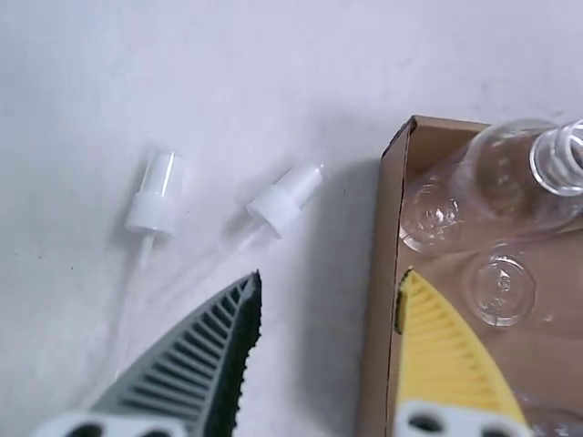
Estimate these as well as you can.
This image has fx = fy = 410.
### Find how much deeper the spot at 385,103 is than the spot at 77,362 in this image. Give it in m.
About 0.047 m.

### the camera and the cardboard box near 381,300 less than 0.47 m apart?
Yes.

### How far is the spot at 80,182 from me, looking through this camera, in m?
About 0.217 m.

